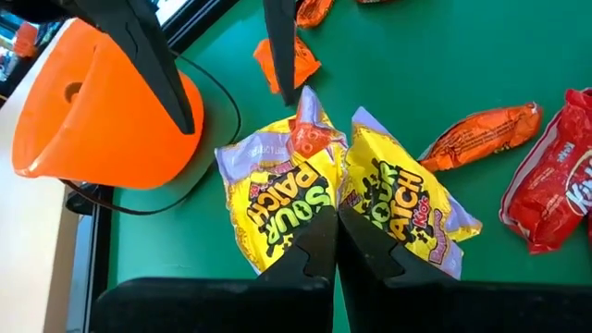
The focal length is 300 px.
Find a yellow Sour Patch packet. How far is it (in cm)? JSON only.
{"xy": [280, 166], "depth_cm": 12.7}
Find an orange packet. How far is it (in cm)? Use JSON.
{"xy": [494, 129], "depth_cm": 16.8}
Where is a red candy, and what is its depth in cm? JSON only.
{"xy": [548, 195], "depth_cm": 14.8}
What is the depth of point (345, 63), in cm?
26.9
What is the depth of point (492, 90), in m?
0.194
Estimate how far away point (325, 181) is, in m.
0.118
